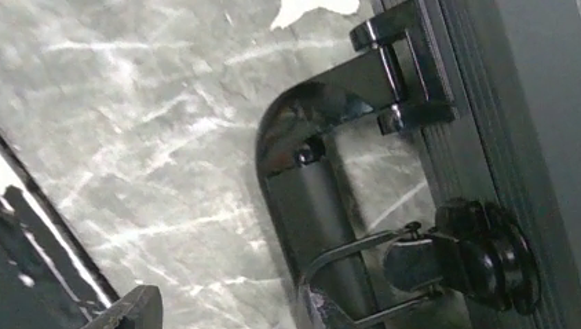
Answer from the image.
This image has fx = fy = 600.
Compute the depth of the surface at (401, 181) in camera coordinates.
(A) 22.7 cm
(B) 12.1 cm
Answer: A
Are the camera and the surface at (394, 147) separated by more than 47 cm?
(A) Yes
(B) No
Answer: B
Compare the surface at (358, 61) with the surface at (201, 102): which one is closer to the camera?
(A) the surface at (201, 102)
(B) the surface at (358, 61)
Answer: B
